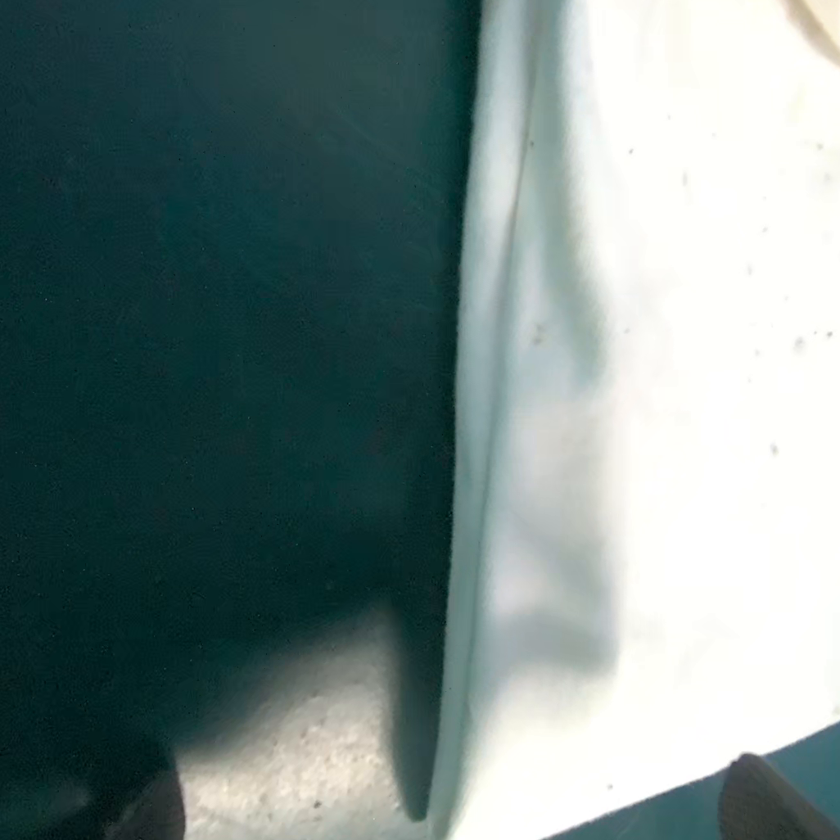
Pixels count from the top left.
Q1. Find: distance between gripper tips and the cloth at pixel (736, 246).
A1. Roughly 12.5 centimeters

